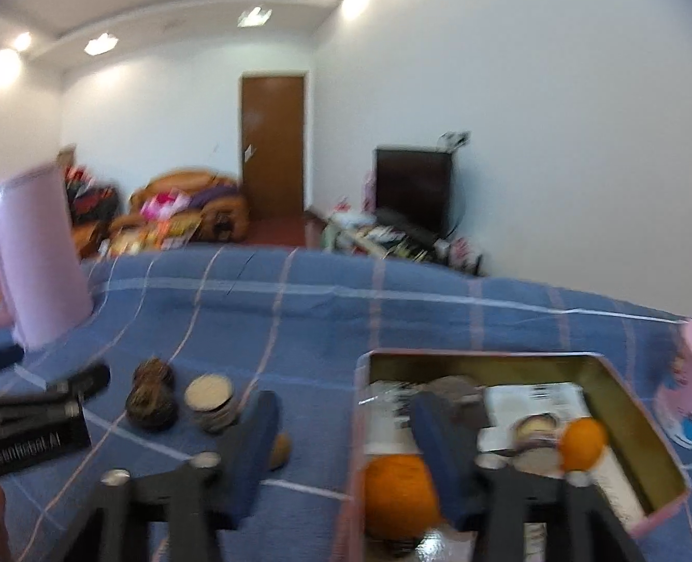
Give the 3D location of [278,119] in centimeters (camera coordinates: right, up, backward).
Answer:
(-89.0, 218.4, -382.8)

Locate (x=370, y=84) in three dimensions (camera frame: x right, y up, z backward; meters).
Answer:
(0.197, 1.638, -2.269)

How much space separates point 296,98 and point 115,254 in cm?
330.3

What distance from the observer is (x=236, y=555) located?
106 mm

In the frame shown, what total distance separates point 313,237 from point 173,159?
7.135ft

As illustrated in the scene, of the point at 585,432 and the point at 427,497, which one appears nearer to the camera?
the point at 427,497

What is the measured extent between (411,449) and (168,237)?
204.7 cm

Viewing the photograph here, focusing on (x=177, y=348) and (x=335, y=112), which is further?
(x=335, y=112)

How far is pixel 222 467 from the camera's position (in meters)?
0.07

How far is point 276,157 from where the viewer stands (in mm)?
4007

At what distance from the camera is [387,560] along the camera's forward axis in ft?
0.36

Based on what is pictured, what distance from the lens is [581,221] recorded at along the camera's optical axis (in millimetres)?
891

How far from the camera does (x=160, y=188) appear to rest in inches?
125.79

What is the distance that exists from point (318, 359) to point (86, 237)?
3370 millimetres

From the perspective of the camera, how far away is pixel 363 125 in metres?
2.48

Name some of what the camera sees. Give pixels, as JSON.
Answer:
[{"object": "pink tin", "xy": [615, 379]}]

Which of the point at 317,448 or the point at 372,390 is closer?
the point at 317,448

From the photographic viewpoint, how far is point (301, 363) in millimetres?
253
